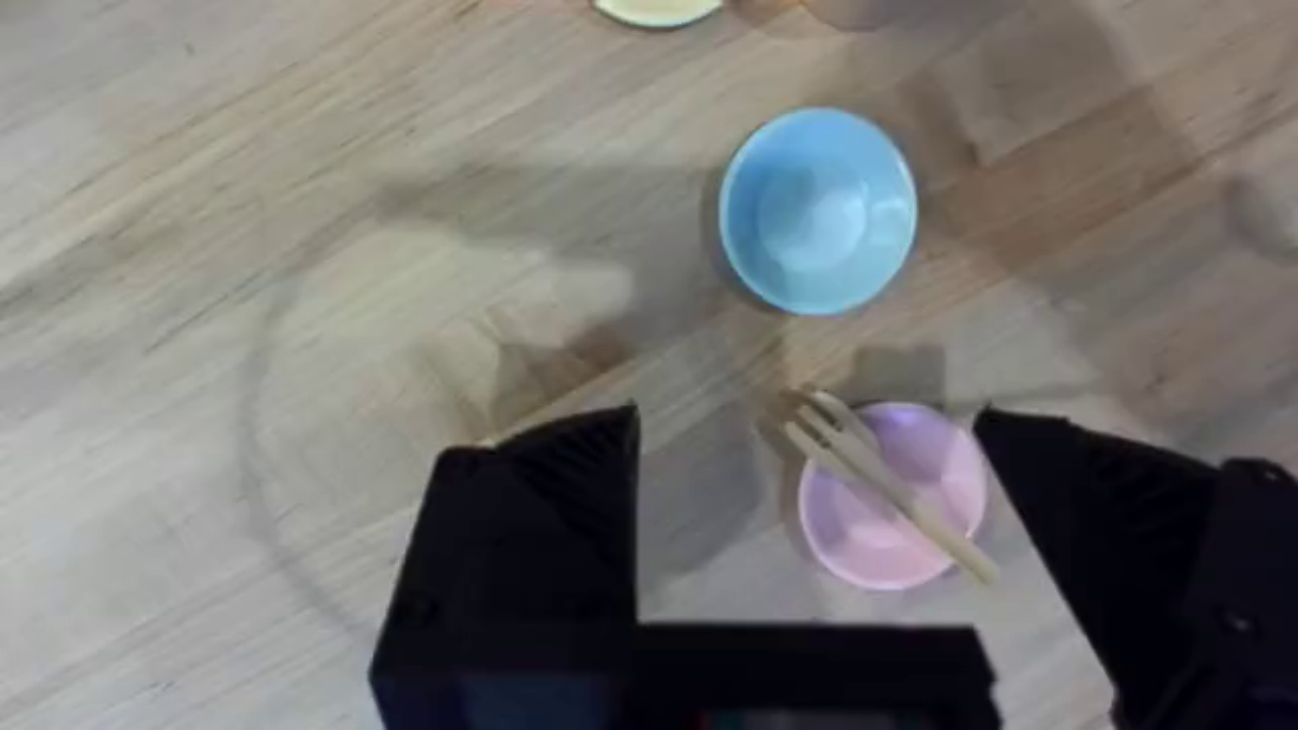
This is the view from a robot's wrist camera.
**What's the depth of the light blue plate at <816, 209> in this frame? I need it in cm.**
29.7

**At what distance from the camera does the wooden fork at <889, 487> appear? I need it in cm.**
30.3

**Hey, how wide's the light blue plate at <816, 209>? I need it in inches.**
3.1

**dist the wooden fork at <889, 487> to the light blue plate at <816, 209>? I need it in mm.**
117

